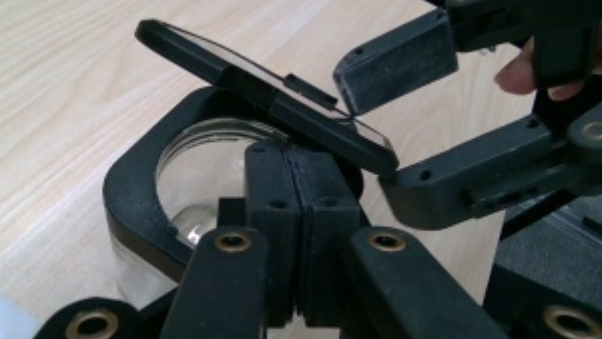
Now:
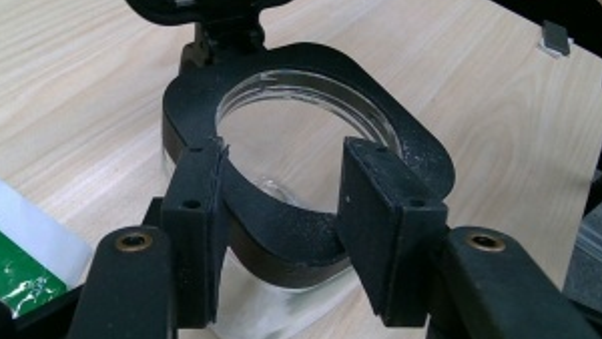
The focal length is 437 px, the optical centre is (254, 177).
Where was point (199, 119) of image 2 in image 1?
[134, 192]
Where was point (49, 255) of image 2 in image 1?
[3, 336]
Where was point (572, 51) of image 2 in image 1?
[498, 46]
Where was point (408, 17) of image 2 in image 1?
[345, 24]
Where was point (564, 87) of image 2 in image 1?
[492, 84]
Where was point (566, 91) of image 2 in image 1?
[493, 88]
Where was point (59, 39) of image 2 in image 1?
out of view
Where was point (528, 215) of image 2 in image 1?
hidden
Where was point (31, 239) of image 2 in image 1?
out of view
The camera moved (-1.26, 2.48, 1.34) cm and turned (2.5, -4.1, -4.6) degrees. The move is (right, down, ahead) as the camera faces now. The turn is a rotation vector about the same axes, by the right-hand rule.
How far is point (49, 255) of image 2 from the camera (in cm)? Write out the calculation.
Same point in image 1: (3, 336)
Lens distortion: small
Without the rotation = (3, 336) rotated by (-2.5, 4.1, 4.6) degrees = (27, 332)
Shift in y = 332 - 255 = 77 px
Pixels from centre = 332 - 177 = 155 px
Depth = (focal length · move down - pixels from centre · move ahead) / shift = (437 · 2.48 - 155 · 1.34) / 77 = (1083.76 - 207.7) / 77 = 876.06 / 77 = 11.4 cm
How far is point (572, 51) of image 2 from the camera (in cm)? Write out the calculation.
Same point in image 1: (498, 46)
Lens distortion: small
Without the rotation = (498, 46) rotated by (-2.5, 4.1, 4.6) degrees = (547, 83)
Shift in y = 83 - 51 = 32 px
Pixels from centre = 83 - 177 = -94 px
Depth = (focal length · move down - pixels from centre · move ahead) / shift = (437 · 2.48 - (-94) · 1.34) / 32 = (1083.76 - (-125.96)) / 32 = 1209.72 / 32 = 37.8 cm
